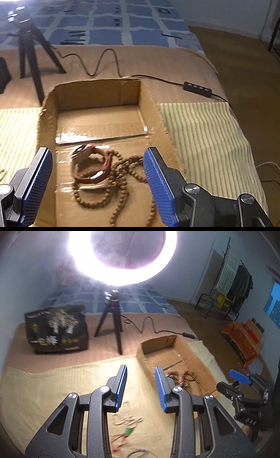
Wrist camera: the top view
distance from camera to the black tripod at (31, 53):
32.0 centimeters
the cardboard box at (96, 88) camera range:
33.9 centimeters
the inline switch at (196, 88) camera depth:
42.9 centimeters
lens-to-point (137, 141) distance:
32.4 centimeters
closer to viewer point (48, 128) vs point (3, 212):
point (3, 212)
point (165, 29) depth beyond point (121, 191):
45.4 centimeters
